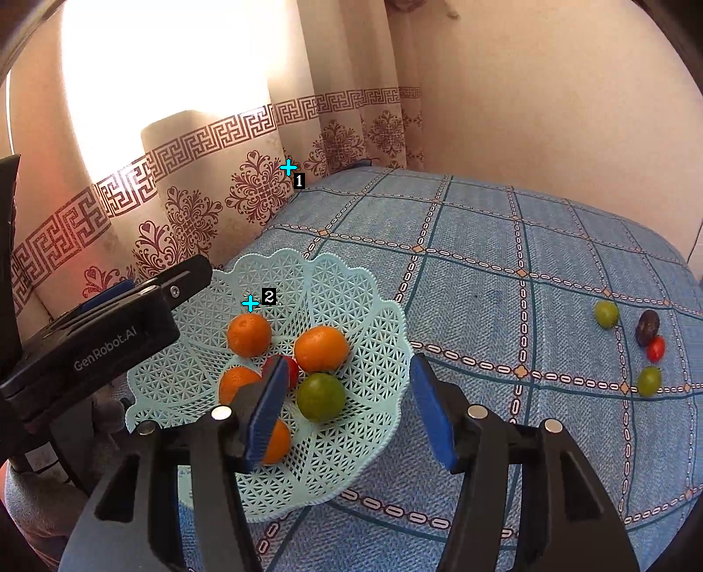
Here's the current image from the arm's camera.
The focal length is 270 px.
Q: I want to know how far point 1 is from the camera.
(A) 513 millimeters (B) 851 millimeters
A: A
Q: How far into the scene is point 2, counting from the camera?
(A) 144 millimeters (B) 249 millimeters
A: B
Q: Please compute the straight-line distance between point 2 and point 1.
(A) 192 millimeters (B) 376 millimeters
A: B
